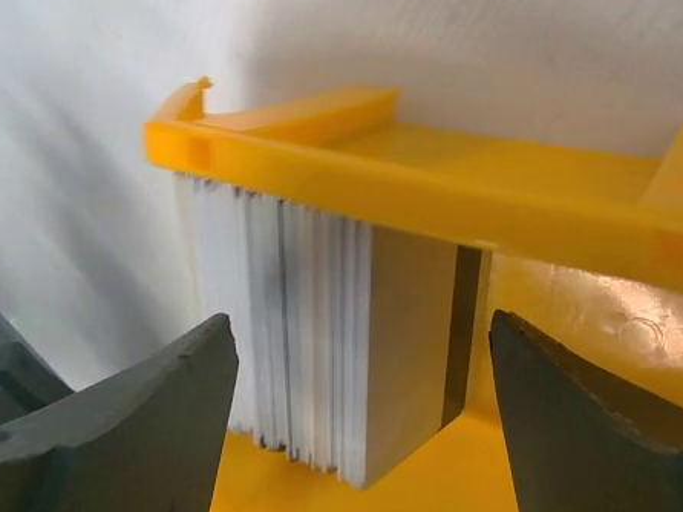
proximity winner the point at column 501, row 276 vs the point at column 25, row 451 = The point at column 25, row 451
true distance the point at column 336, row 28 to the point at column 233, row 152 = 0.083 m
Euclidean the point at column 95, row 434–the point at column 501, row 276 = 0.130 m
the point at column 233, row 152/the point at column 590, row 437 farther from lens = The point at column 233, row 152
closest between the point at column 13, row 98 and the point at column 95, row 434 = The point at column 95, row 434
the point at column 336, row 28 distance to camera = 0.185 m
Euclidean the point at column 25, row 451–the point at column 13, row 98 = 0.275 m
